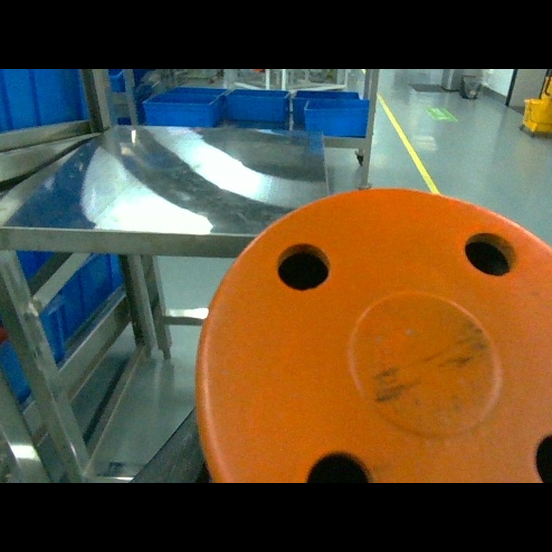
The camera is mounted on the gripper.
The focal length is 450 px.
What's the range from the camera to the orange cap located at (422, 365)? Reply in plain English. Close to 2.8 inches.
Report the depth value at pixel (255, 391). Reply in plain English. Around 2.8 inches.
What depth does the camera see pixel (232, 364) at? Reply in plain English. 2.9 inches.
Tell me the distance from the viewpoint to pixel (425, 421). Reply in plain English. It's roughly 2.6 inches from the lens.
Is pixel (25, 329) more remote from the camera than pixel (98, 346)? no
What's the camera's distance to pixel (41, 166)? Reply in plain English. Somewhere near 35.3 inches.
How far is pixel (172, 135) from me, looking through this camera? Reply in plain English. I'd say 44.6 inches.
